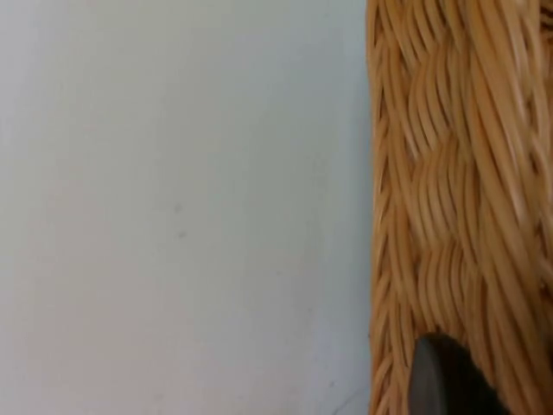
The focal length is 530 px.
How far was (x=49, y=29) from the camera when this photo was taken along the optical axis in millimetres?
200

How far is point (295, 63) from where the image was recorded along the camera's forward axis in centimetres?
28.3

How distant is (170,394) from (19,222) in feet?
0.289

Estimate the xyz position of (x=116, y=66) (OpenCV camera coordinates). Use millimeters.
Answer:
(-66, -61, 215)

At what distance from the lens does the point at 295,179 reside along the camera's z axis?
0.894 ft

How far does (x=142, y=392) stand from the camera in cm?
20.6

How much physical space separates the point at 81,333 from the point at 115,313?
0.046 ft

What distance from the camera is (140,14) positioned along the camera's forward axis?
0.740 feet

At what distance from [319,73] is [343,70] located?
0.069 feet

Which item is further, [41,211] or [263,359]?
[263,359]

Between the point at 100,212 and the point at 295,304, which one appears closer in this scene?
the point at 100,212

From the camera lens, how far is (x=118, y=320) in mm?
203

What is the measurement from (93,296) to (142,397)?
43 millimetres

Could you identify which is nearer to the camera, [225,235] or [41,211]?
[41,211]

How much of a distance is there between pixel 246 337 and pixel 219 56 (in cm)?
13.1

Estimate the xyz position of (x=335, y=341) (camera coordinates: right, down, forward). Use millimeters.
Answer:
(29, 64, 276)

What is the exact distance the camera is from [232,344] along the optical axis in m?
0.235

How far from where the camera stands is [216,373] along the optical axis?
8.98 inches

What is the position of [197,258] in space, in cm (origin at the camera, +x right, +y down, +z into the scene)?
(-3.6, 1.8, 22.9)

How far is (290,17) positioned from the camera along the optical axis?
0.285 metres

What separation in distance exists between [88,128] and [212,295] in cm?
8.6
